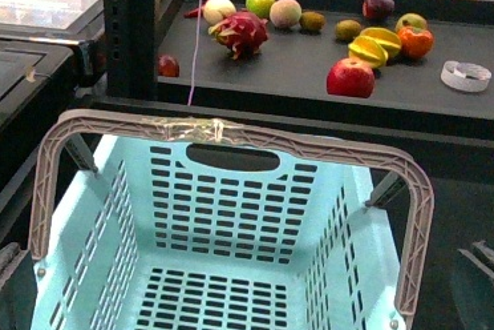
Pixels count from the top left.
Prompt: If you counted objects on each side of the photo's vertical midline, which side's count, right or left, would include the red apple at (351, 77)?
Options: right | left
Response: right

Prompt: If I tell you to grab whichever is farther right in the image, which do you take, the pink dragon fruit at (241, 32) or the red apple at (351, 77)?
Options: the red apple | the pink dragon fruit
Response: the red apple

